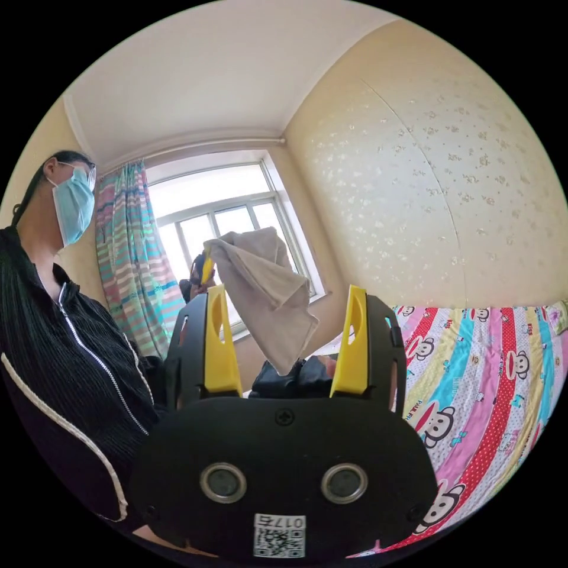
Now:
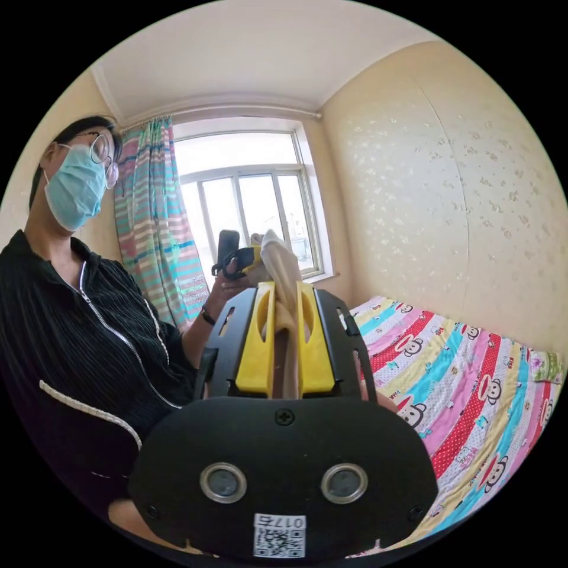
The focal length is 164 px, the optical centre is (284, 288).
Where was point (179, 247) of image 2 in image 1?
[162, 289]
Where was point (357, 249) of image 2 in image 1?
[344, 263]
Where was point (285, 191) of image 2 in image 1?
[262, 220]
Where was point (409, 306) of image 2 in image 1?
[410, 307]
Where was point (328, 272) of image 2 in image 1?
[320, 292]
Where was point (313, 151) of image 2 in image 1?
[282, 176]
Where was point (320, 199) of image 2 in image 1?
[298, 221]
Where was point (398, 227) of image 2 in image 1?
[379, 230]
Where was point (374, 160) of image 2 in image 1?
[342, 170]
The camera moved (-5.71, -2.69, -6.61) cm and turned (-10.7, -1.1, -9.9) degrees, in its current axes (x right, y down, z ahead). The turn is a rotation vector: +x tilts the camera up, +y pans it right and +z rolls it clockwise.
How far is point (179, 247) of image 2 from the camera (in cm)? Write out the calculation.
Same point in image 1: (162, 289)
Lens distortion: too large to triangulate
Depth ~ 104.7 cm
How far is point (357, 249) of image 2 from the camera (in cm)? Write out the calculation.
Same point in image 1: (344, 263)
Lens distortion: small
With the camera's turn undone = (344, 263) rotated by (10.7, 1.1, 9.9) degrees = (356, 242)
Disparity in y = 242 - 249 = -7 px, too small to triangulate
Depth ~ 161.6 cm
